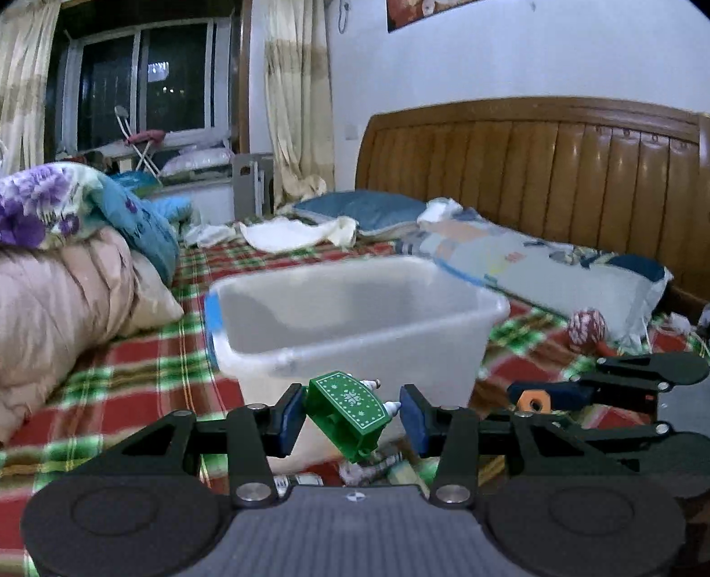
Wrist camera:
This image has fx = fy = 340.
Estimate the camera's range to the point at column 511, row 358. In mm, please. Approximately 437 millimetres
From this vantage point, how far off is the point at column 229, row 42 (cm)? Approximately 202 centimetres
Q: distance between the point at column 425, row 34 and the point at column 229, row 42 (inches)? Approximately 68 inches
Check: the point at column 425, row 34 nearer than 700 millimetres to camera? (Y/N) N
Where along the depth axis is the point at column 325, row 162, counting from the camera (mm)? Approximately 2107 millimetres
